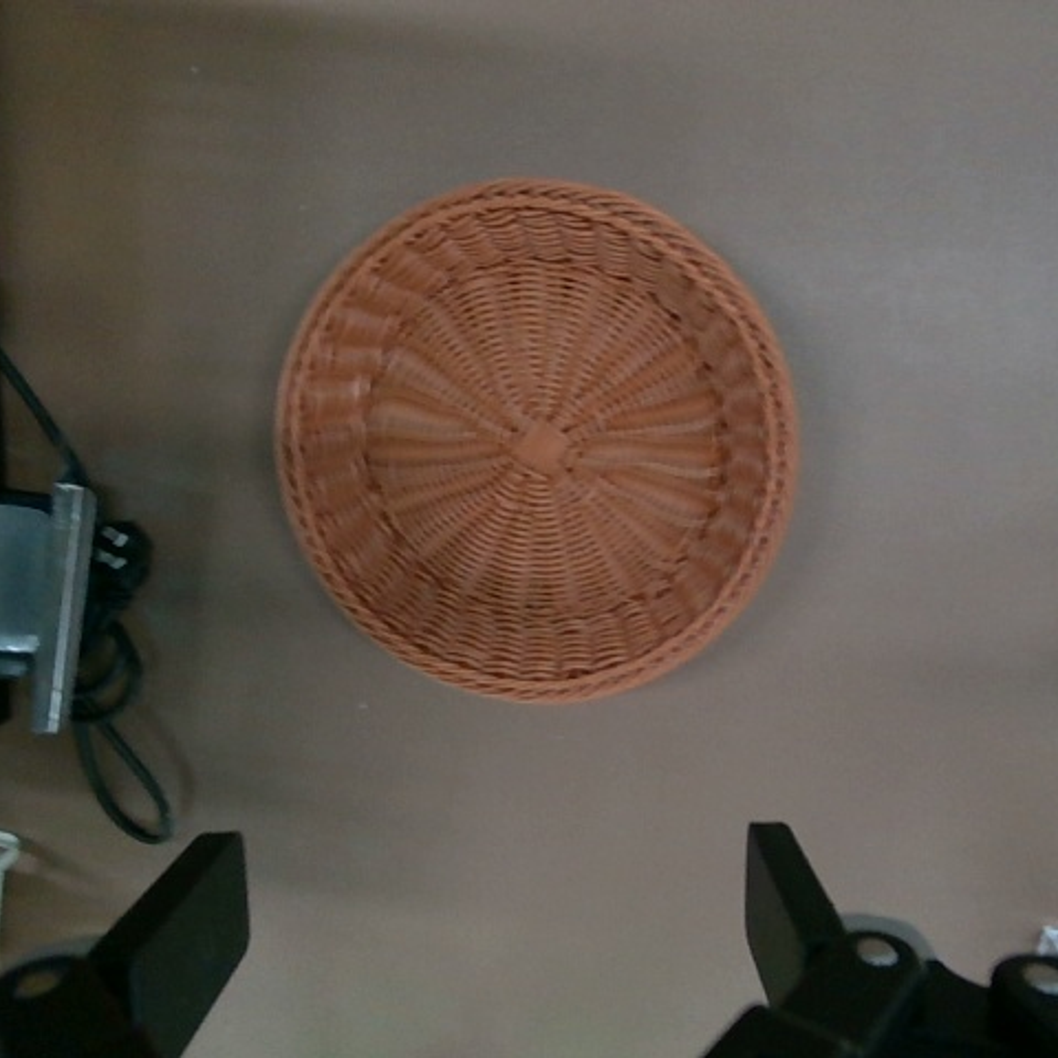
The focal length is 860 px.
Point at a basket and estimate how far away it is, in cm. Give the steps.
Position in the image: (536, 424)
Edges: (352, 255), (725, 628)
Size in the image = √((725 − 352)² + (628 − 255)²) = 528 px
Physical size ≈ 29.4 cm
Depth = focal length × physical size / size in the image = 860 × 29.4 / 528 = 47.9 cm
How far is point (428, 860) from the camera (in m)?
0.605
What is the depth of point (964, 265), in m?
0.503
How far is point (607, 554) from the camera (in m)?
0.536
